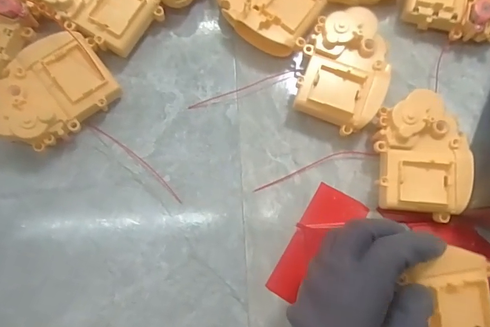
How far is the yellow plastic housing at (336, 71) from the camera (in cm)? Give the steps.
Edges: (347, 7), (347, 135)
Actual size ~ 11.0 cm
Size in the image = 135 - 7 = 128 px
Focal length ~ 380 px
Depth = focal length * actual size / size in the image = 380 * 11.0 / 128 = 32.7 cm
